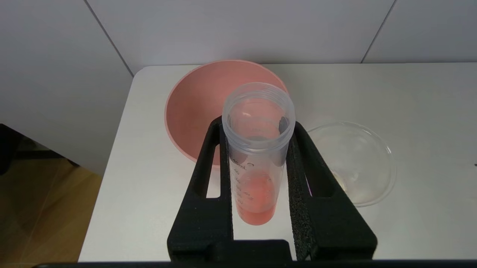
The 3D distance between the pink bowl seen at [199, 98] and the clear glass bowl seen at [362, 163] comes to 24 cm.
